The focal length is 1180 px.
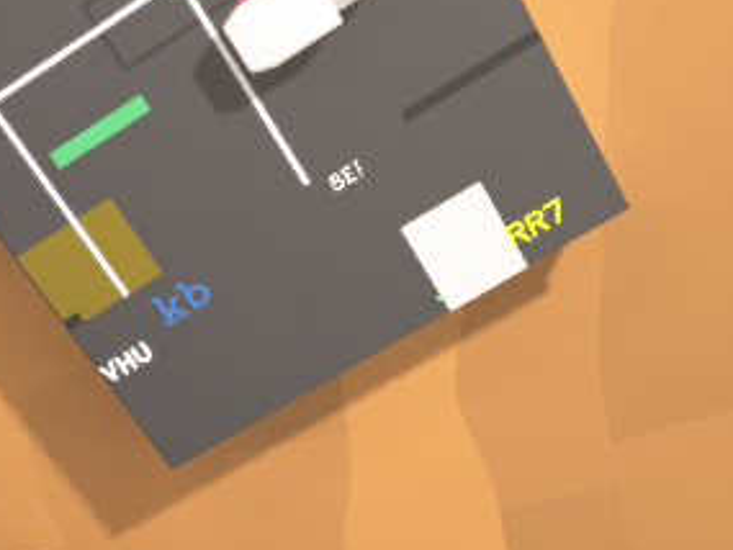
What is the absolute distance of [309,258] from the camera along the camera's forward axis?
338mm

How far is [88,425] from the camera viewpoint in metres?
0.365

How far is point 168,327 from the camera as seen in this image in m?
0.338

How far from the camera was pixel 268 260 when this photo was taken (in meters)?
0.336

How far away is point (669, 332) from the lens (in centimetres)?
38.9

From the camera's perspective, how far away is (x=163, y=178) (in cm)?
32.2

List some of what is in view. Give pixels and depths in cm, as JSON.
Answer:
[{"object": "plug", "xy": [297, 8], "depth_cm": 30.4}]
